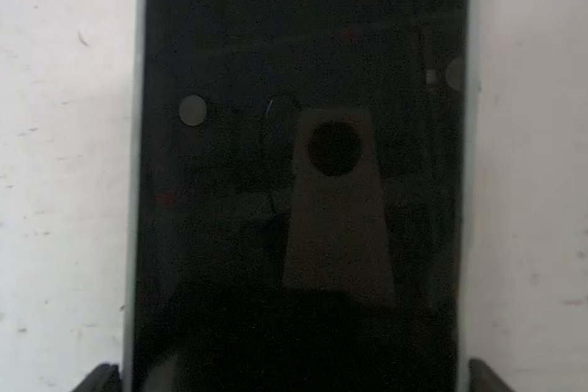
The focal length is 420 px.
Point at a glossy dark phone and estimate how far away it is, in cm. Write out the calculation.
Location: (290, 362)
Edges: (137, 165), (463, 174)
Size in pixels = √((463 − 137)² + (174 − 165)²) = 326 px
Actual size ≈ 7.3 cm
Distance from the camera = focal length × actual size ÷ size in pixels = 420 × 7.3 ÷ 326 = 9.4 cm
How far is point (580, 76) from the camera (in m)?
0.10
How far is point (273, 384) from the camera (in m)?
0.09
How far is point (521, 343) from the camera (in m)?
0.10
